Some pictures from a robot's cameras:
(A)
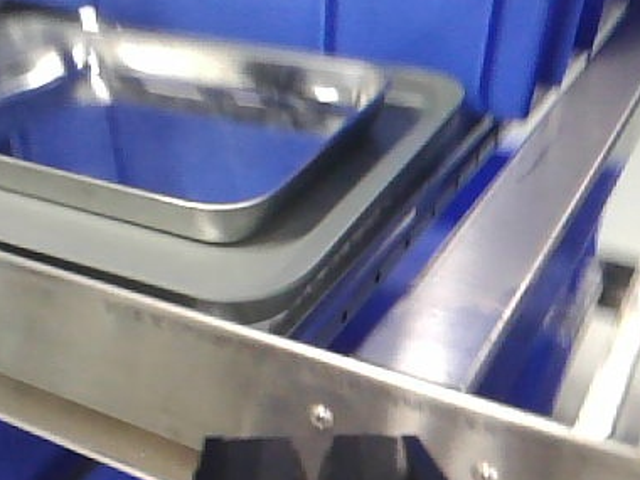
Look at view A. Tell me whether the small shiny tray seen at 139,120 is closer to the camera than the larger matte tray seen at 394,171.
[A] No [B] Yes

A

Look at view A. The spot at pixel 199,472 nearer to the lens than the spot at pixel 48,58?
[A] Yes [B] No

A

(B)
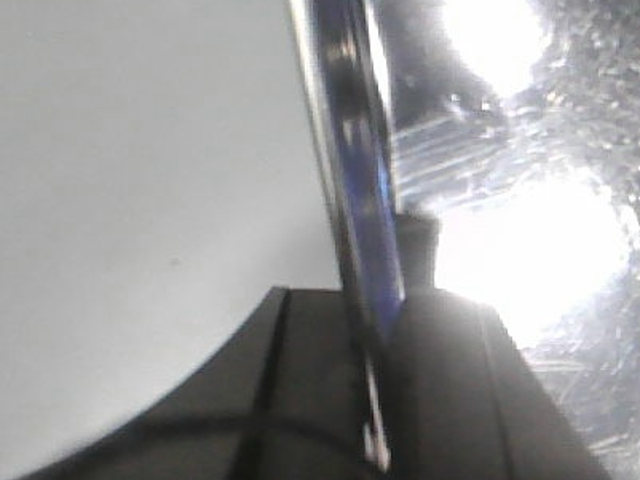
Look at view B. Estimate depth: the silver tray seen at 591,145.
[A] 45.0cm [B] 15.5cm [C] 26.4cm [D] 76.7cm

B

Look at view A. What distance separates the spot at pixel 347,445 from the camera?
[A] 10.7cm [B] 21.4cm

A

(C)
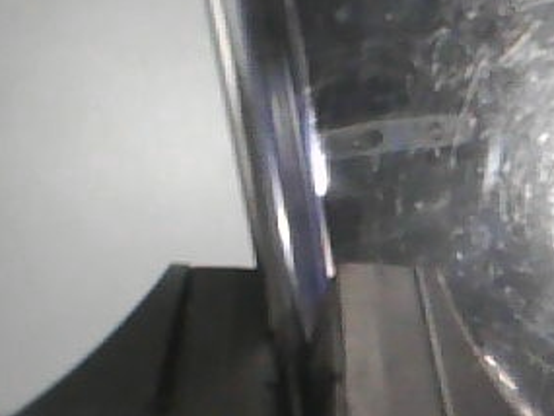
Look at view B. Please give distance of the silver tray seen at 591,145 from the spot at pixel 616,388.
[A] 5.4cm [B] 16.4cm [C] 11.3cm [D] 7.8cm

A

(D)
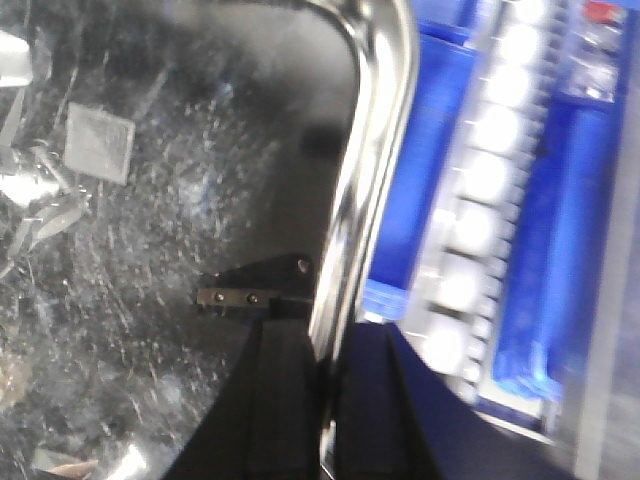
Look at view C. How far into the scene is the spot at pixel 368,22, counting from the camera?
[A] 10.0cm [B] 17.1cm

B

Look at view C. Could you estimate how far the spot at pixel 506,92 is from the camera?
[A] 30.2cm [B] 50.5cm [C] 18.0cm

C

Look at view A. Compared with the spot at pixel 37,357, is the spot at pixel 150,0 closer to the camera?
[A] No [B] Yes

A

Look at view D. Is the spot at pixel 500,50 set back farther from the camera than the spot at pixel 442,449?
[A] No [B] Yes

B

